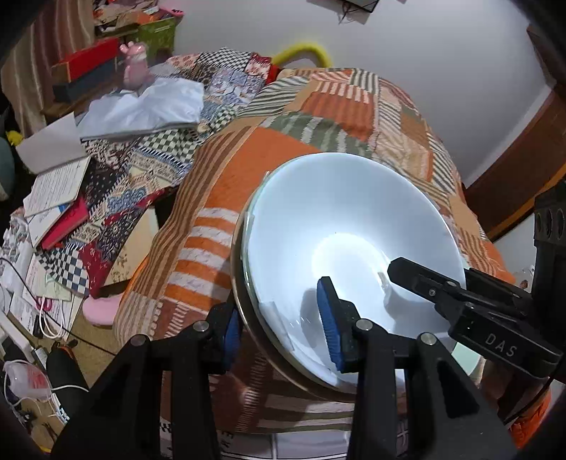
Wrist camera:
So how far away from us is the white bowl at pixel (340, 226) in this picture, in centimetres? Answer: 15.8 centimetres
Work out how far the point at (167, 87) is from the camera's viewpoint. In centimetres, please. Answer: 56.3 centimetres
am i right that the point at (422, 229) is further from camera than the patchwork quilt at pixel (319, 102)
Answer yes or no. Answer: no
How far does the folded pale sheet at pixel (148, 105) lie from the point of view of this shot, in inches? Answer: 18.1 inches
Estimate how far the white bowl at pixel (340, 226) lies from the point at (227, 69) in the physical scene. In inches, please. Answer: 36.2 inches
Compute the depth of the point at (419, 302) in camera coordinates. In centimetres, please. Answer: 13.5 centimetres
